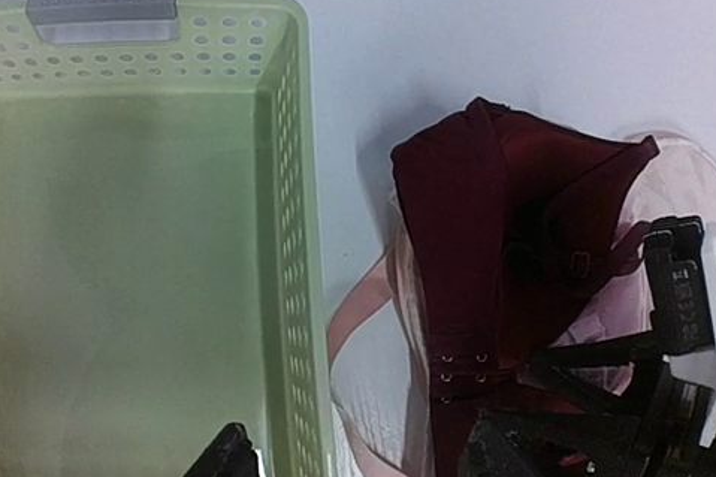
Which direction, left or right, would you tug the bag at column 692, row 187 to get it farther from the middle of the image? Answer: right
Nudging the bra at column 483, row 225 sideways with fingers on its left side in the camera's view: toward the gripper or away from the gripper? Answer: away from the gripper
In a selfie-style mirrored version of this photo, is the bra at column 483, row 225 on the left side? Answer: yes
